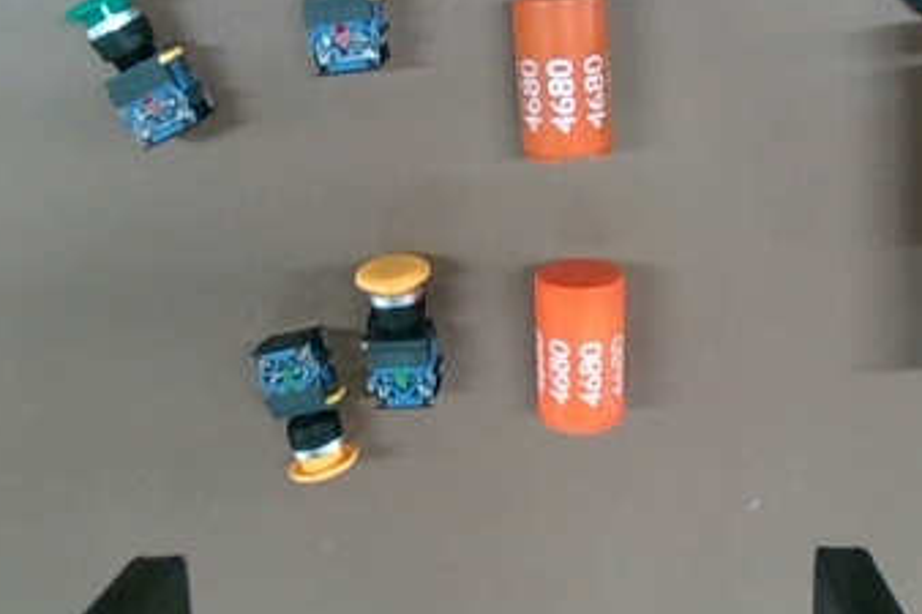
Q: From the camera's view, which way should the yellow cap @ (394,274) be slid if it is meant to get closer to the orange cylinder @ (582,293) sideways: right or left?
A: right
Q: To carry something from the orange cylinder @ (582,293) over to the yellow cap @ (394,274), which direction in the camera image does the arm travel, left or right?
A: left
